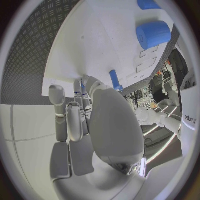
Point (115, 86) is how far from the camera?
A. 45 millimeters
B. 27 millimeters
C. 75 millimeters
D. 125 millimeters
Answer:
D
Which lies at a shorter distance from the camera: point (142, 83) or point (134, 47)?
A. point (142, 83)
B. point (134, 47)
Answer:
B
Give an estimate of the distance between point (132, 84) and point (115, 86).
A. 87 millimeters
B. 521 millimeters
C. 287 millimeters
D. 158 millimeters
Answer:
C
I want to know how far point (99, 65) is from the camera.
A. 195 millimeters
B. 517 millimeters
C. 120 millimeters
D. 318 millimeters
Answer:
C
Would point (137, 83) be farther from the viewpoint than point (105, 60)?
A. Yes
B. No
Answer:
A
what is distance of point (132, 84) to the camera
A. 610 millimeters
B. 330 millimeters
C. 179 millimeters
Answer:
B
